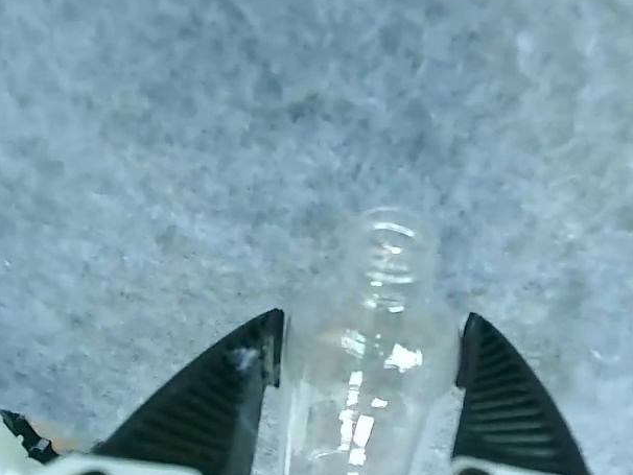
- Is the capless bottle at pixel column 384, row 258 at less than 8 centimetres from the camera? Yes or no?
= no
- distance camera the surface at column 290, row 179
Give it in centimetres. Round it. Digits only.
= 12
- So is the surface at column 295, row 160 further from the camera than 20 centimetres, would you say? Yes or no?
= no
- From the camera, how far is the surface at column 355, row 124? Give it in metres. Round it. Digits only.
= 0.11
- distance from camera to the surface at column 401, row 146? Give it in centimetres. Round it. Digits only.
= 11
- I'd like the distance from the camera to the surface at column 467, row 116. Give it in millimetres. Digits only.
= 101
